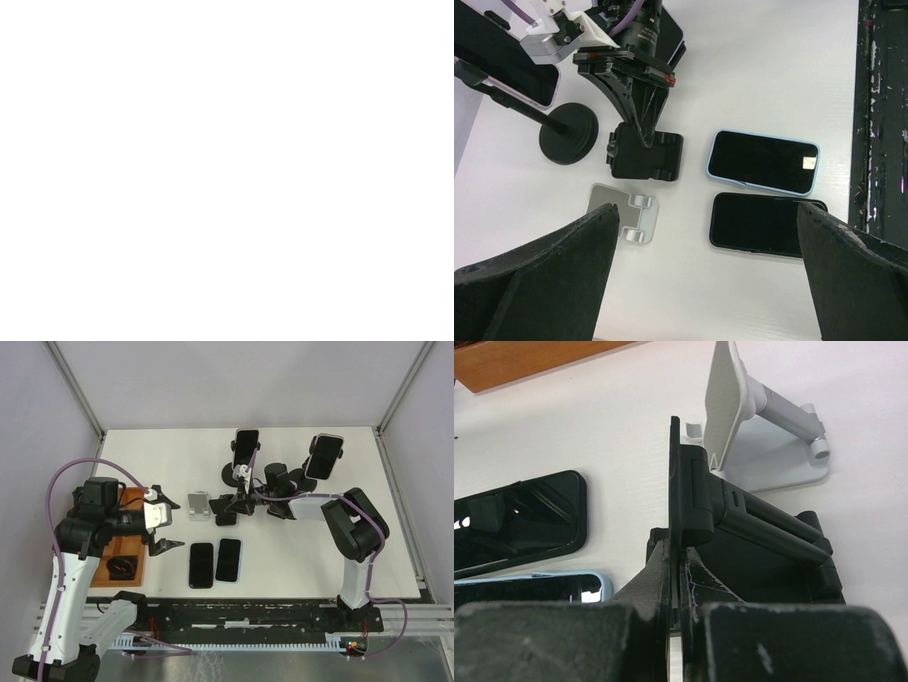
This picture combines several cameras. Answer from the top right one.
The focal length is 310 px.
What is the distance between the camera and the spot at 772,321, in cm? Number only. 37.0
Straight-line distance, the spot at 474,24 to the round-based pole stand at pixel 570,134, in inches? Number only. 8.2
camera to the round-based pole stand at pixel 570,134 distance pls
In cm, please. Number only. 54.3
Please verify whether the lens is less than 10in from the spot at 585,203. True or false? false
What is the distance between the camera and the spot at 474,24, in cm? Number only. 36.6
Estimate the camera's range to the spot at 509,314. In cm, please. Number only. 7.2
